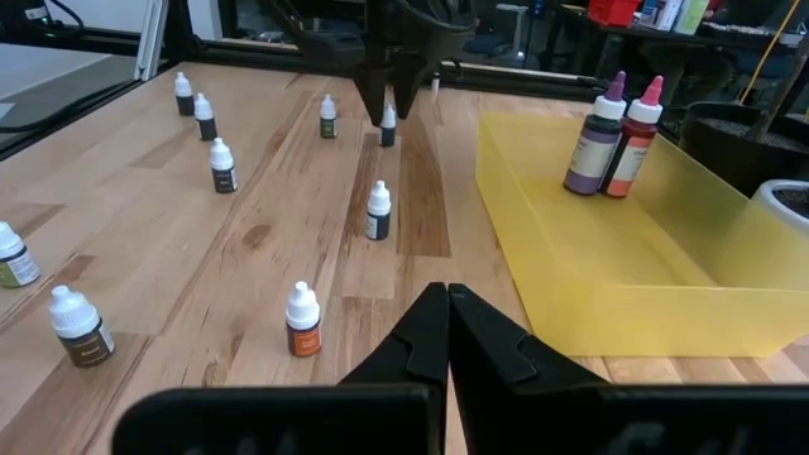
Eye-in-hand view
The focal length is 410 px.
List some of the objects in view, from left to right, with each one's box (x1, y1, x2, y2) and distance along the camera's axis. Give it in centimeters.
small white-capped dropper bottle: [49, 286, 115, 368], 21.0 cm
small white-capped dropper bottle: [174, 72, 195, 116], 49.5 cm
small white-capped dropper bottle: [195, 92, 217, 142], 43.3 cm
small white-capped dropper bottle: [210, 138, 238, 193], 35.6 cm
small white-capped dropper bottle: [286, 281, 321, 356], 22.5 cm
small white-capped dropper bottle: [320, 94, 338, 139], 48.1 cm
small white-capped dropper bottle: [365, 181, 392, 240], 32.1 cm
yellow plastic bin: [477, 114, 809, 356], 34.8 cm
purple paint bottle: [564, 71, 627, 195], 39.7 cm
red paint bottle: [600, 76, 664, 197], 39.5 cm
black plant pot: [680, 102, 809, 197], 33.9 cm
white plant pot: [752, 179, 809, 235], 29.9 cm

